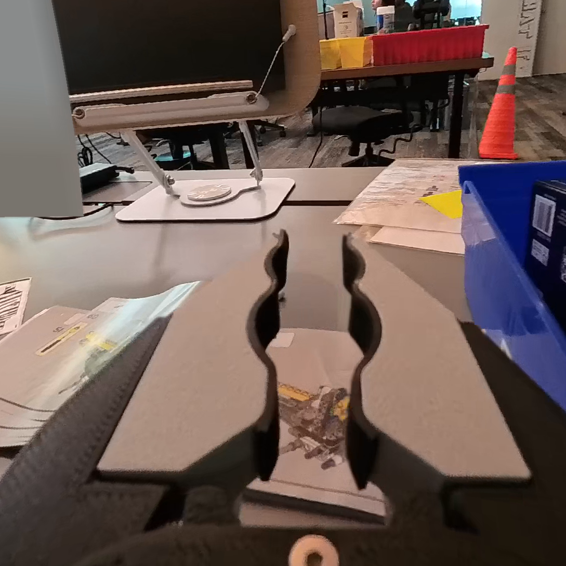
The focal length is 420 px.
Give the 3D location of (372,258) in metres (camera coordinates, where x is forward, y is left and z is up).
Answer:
(0.114, -0.026, 0.007)

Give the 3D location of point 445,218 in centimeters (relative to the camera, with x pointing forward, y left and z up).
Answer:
(45.7, -18.7, 7.4)

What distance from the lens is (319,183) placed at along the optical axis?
24.48 inches

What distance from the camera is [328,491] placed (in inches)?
7.95

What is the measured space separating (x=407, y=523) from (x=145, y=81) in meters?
0.512

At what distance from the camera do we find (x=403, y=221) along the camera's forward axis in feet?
1.531

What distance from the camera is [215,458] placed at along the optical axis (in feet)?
0.222

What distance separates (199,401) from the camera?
0.252 ft

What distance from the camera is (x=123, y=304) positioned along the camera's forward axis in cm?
37.9

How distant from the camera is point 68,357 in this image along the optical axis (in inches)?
12.64

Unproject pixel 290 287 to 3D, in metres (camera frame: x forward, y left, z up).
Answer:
(0.375, -0.010, -0.002)

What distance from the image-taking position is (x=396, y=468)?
69mm

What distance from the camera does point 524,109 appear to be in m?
4.311
